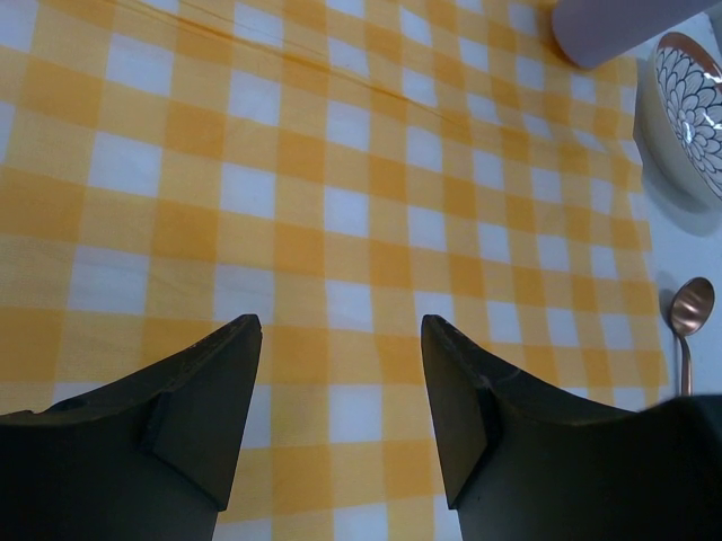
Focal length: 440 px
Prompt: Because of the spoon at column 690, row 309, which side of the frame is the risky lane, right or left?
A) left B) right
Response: B)

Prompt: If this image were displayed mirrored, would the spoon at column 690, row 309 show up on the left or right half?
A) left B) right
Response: A)

